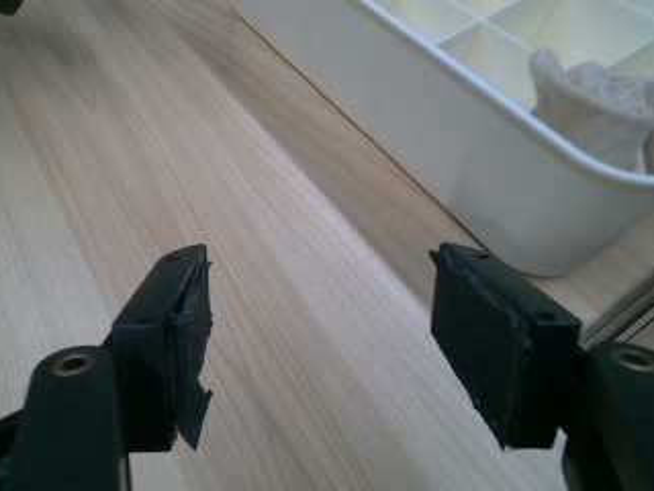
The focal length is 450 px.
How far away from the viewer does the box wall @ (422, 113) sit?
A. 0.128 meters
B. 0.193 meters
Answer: B.
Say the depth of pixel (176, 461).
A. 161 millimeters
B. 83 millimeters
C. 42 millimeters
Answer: A.
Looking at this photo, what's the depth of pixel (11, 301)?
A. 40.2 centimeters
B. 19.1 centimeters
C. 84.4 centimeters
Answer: B.
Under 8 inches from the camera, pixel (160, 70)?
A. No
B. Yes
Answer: A.
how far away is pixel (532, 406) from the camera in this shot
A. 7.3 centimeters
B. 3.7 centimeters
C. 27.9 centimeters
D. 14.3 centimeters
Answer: A.
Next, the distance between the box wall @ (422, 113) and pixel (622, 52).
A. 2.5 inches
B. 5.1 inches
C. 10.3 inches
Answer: B.
